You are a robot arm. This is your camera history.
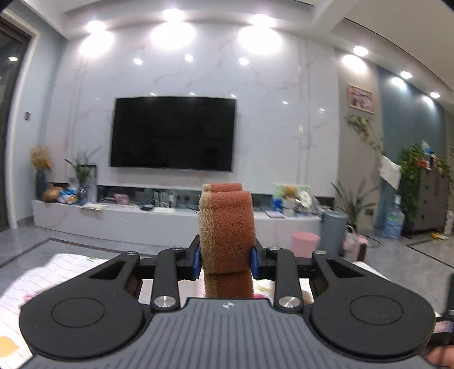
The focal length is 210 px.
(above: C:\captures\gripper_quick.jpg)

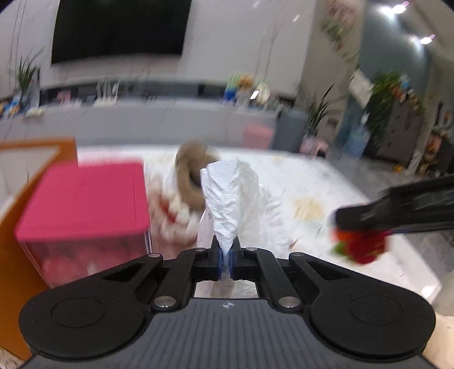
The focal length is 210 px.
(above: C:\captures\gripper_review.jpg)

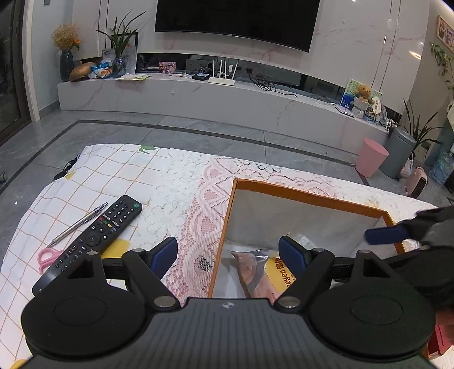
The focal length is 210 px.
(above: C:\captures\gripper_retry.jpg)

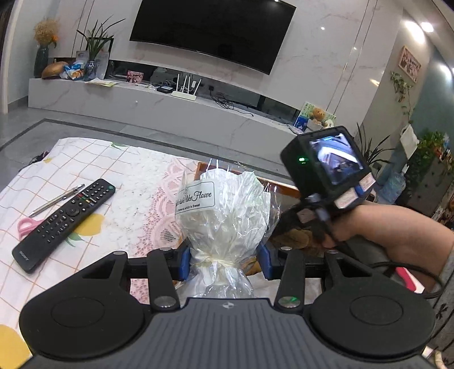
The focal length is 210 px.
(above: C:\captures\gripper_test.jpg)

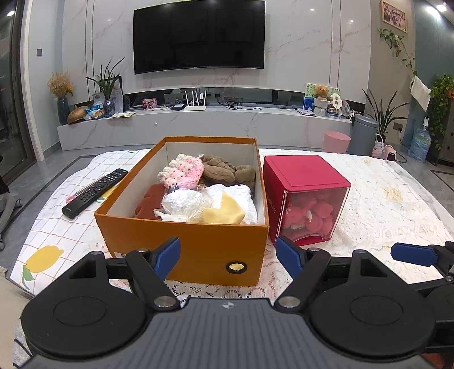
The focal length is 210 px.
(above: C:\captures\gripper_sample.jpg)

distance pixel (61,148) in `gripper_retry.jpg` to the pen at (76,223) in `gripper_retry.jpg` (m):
1.3
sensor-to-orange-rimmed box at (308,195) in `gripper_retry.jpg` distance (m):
0.2
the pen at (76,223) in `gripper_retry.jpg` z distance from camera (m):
0.3
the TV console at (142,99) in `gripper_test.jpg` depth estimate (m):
1.4
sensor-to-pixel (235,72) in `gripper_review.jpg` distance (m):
1.7
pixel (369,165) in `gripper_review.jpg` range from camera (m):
2.2
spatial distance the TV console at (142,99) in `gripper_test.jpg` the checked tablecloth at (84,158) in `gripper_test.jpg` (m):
1.3
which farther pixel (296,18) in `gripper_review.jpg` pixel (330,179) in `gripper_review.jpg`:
pixel (296,18) in `gripper_review.jpg`
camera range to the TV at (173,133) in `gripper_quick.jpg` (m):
1.8
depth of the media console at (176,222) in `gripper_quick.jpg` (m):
1.8
